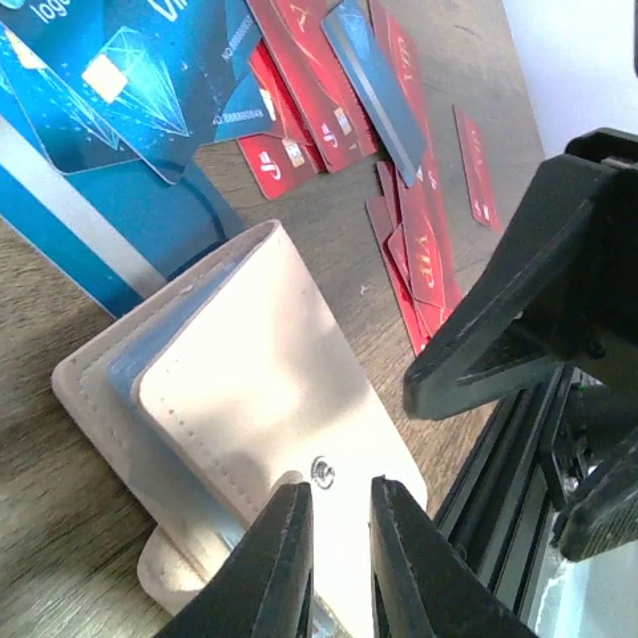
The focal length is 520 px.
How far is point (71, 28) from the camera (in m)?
0.121
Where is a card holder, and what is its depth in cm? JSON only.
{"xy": [251, 395], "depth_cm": 11.7}
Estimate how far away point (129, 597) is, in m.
0.109
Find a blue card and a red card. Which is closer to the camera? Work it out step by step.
Blue card: pixel (347, 27), depth: about 24.1 cm
Red card: pixel (476, 172), depth: about 37.4 cm
Compare the depths: 24.1 < 37.4
Answer: blue card
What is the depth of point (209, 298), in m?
0.116
